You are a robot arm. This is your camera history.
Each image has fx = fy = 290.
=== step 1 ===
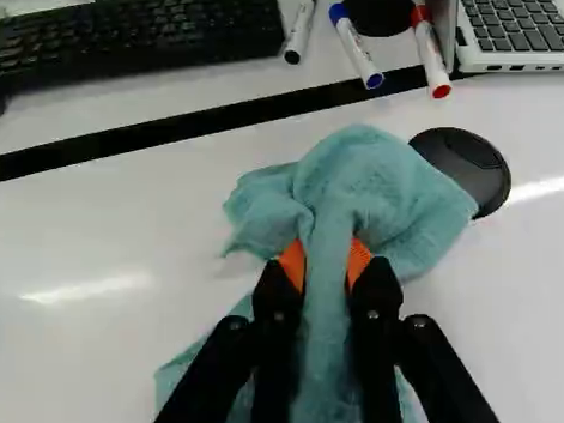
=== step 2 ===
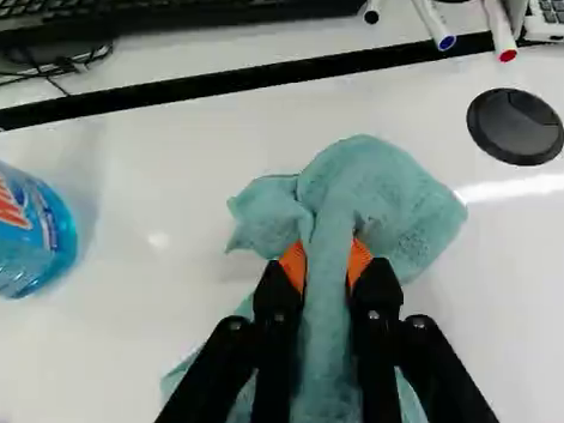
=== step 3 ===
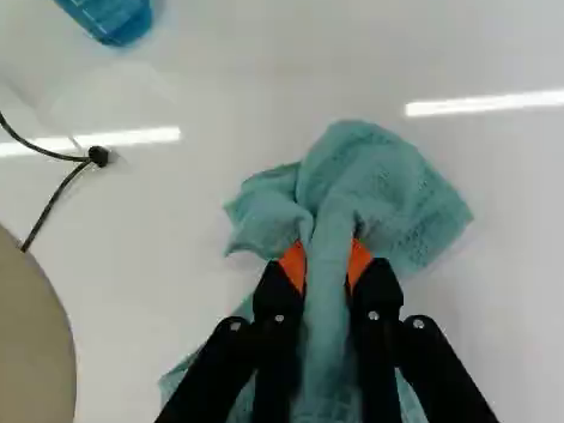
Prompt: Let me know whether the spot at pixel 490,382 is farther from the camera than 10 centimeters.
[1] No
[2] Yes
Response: 2

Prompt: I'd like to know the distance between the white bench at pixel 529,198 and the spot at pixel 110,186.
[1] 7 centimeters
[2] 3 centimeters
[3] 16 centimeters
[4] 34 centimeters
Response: 4

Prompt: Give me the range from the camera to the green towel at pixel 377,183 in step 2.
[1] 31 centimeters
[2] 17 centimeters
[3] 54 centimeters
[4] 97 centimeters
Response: 2

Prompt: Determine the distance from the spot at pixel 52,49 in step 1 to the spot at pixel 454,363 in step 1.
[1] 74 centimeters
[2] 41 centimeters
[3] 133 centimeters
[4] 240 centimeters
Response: 2

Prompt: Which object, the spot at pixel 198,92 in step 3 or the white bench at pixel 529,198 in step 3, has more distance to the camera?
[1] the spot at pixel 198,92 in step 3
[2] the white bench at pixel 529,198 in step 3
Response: 1

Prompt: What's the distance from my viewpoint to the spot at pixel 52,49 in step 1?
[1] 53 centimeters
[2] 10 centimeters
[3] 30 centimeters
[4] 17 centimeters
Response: 3

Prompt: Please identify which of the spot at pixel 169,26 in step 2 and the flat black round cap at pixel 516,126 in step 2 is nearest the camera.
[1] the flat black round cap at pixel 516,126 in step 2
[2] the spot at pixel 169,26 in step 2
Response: 1

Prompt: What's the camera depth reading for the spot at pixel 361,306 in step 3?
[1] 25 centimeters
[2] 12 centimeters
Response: 2

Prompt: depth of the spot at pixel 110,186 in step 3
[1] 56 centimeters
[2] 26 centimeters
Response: 2

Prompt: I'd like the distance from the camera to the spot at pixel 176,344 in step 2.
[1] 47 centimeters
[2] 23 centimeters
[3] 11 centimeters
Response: 2

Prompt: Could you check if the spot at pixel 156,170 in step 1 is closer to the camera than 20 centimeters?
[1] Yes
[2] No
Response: 2

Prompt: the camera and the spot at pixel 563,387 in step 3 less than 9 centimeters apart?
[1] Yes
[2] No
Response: 2

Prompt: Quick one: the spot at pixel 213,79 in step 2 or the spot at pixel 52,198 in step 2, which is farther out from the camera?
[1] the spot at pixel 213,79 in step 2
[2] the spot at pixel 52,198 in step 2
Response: 1

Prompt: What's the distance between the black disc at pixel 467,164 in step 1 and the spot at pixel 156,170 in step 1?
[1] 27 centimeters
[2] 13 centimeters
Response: 1

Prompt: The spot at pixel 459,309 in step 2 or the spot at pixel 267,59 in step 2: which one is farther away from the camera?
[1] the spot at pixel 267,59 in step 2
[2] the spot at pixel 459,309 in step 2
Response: 1

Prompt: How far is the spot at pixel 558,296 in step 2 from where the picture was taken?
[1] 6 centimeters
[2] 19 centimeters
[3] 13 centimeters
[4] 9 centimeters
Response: 2

